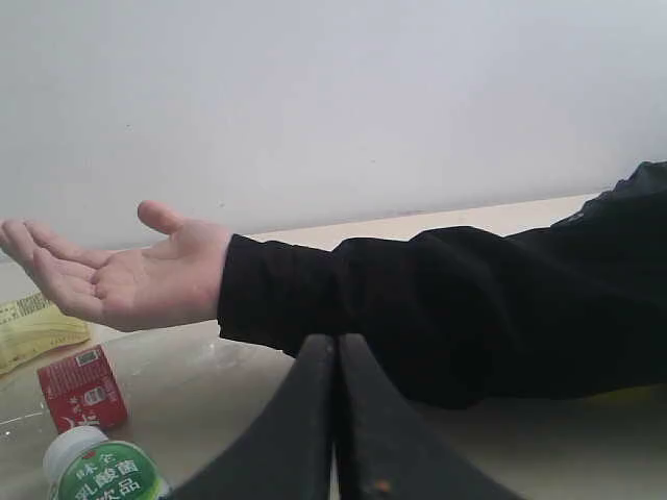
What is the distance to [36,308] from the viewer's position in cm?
46.7

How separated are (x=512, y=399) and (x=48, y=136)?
1.939 ft

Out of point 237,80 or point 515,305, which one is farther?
point 237,80

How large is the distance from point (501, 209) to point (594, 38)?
23.6 centimetres

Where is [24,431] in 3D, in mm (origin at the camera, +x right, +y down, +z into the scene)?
(-235, 154, 396)

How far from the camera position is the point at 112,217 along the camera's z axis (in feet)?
2.255

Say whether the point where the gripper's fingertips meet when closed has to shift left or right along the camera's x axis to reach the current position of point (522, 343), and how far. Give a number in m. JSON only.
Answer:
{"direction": "right", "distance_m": 0.106}

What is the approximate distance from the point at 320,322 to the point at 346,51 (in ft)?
1.323

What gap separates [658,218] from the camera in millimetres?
291

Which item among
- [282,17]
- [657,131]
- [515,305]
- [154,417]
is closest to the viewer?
[515,305]

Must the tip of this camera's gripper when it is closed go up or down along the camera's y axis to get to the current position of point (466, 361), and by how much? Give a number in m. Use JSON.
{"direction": "down", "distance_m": 0.045}

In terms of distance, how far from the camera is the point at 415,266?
0.320m

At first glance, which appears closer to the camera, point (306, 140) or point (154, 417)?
point (154, 417)

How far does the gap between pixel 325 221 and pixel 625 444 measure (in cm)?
45.3

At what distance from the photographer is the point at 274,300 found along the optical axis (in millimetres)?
323

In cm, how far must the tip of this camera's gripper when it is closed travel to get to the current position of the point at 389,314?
19.4

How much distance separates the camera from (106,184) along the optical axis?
0.667 meters

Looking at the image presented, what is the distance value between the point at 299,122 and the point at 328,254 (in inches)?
13.65

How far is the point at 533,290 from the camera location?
0.293 meters

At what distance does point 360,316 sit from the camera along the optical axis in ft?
1.028

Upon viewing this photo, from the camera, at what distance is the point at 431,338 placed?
1.001 ft

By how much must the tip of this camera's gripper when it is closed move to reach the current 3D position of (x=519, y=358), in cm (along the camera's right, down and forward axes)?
(10.5, 4.0, 17.4)

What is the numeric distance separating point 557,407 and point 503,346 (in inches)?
4.80

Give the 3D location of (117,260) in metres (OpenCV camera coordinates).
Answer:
(-0.144, 0.021, 0.347)

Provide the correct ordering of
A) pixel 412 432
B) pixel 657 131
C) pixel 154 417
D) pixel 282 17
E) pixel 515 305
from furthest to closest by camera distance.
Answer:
pixel 657 131 > pixel 282 17 > pixel 154 417 > pixel 515 305 > pixel 412 432

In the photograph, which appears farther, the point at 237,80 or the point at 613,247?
the point at 237,80

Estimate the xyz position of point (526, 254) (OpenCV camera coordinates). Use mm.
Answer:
(114, 14, 301)
